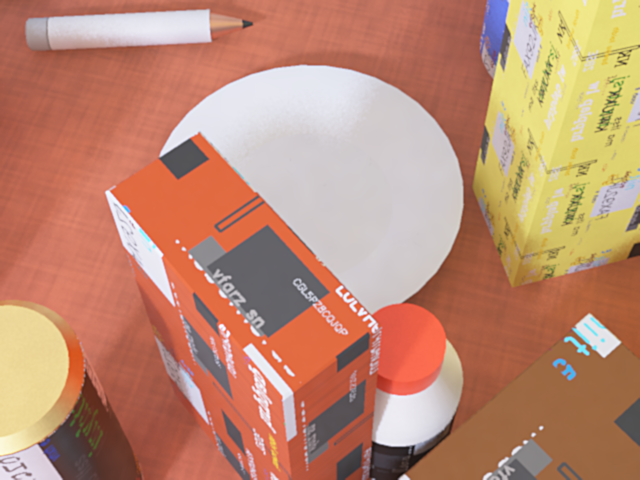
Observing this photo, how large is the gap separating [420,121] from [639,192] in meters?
0.120

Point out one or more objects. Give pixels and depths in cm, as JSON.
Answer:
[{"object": "bottle", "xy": [412, 390], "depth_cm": 38.4}]

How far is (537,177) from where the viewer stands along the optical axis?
1.422ft

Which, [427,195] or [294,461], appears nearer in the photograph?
[294,461]

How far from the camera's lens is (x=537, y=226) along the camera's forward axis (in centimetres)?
45.8

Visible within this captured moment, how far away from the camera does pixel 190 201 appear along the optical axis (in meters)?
0.333

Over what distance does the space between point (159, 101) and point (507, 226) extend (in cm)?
19.1

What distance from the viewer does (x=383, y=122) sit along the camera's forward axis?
53.8 cm

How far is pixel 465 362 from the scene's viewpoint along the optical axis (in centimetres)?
48.8

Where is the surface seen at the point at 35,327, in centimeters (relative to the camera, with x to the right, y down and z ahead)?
(-9.1, 2.8, 35.1)

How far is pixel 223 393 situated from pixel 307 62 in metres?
0.246

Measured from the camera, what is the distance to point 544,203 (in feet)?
1.451

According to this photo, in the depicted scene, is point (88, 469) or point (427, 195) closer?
point (88, 469)

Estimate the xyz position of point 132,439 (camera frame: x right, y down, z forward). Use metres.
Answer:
(-0.080, 0.086, 0.472)

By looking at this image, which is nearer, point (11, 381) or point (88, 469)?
point (11, 381)

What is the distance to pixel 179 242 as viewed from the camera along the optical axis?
32.6cm

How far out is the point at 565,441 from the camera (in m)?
0.392

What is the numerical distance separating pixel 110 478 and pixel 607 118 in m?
0.223
